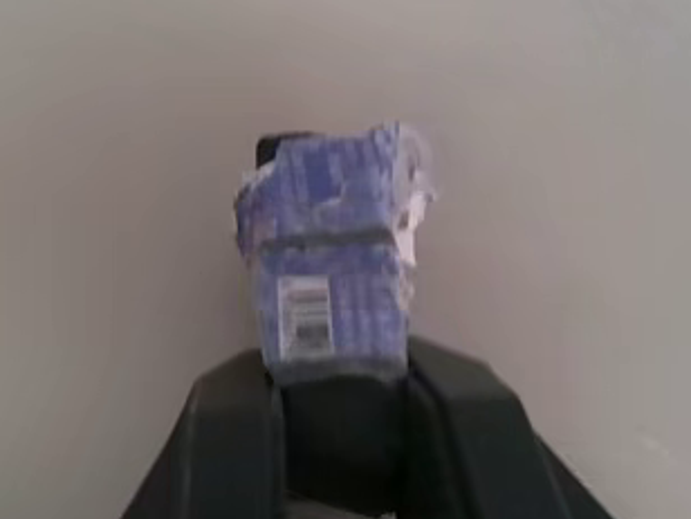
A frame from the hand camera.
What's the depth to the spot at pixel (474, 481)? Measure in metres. The distance between the lens and the spot at pixel (474, 481) is 0.068 m.
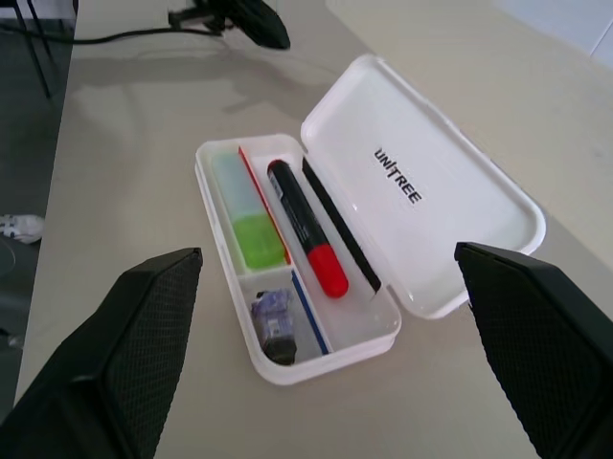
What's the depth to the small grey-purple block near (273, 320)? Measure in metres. The distance between the lens and the small grey-purple block near (273, 320) is 0.211 m.
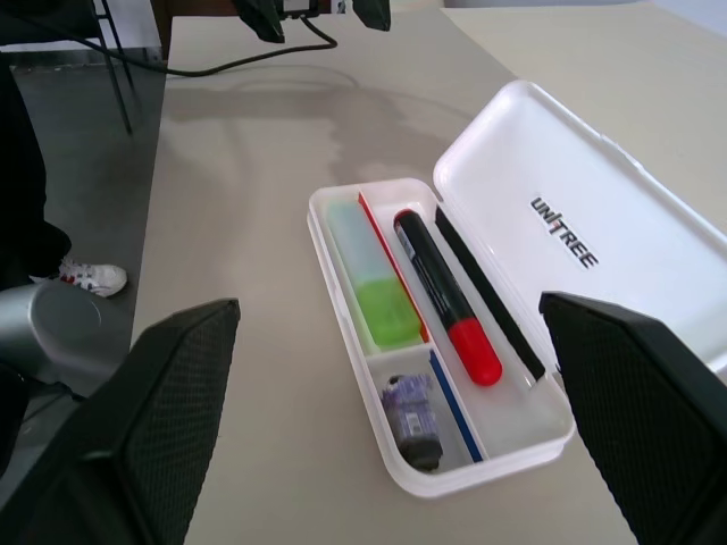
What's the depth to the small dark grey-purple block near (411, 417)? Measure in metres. The distance between the lens and the small dark grey-purple block near (411, 417) is 0.200 m.
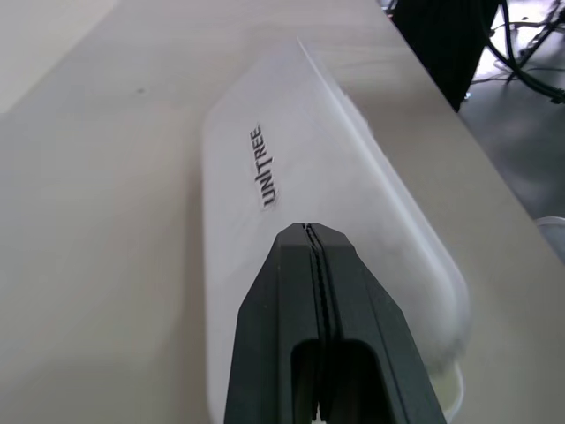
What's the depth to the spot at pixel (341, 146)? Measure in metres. The distance between the lens and the spot at pixel (341, 146) is 0.122 m.
